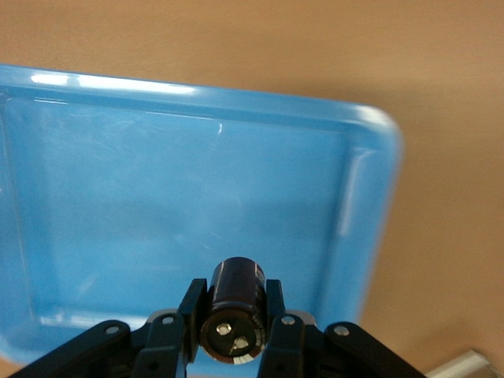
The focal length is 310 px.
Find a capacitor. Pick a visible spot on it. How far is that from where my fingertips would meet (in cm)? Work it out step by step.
Where the fingertips would meet: pixel (235, 307), depth ≈ 16.4 cm
Capacitor: pixel (235, 309), depth ≈ 12.6 cm
Ahead = object depth − fingertip depth = 12.6 − 16.4 = -3.8 cm
Right of the fingertips ≈ 0.2 cm
Down from the fingertips ≈ -1.4 cm
Total distance = √(ahead² + right² + down²) = √((-3.8)² + 0.2² + (-1.4)²) = 4.1 cm
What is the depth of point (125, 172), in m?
0.254
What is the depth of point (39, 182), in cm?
25.4
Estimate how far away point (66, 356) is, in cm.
9.5
